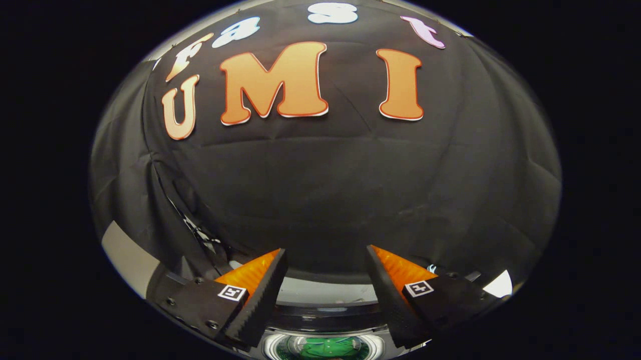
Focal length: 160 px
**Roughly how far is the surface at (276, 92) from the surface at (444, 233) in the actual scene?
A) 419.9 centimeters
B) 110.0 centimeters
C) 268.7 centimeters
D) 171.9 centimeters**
B

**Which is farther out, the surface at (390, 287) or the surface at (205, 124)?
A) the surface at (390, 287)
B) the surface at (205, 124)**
B

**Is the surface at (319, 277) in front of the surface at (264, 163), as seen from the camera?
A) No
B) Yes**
A

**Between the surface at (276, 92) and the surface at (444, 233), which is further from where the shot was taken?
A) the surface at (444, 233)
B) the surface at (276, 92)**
A

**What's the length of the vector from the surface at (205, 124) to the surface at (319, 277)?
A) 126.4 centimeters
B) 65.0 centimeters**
A

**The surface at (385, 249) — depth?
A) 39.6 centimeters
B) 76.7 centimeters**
B

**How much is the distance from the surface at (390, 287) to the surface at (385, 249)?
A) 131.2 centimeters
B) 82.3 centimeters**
B

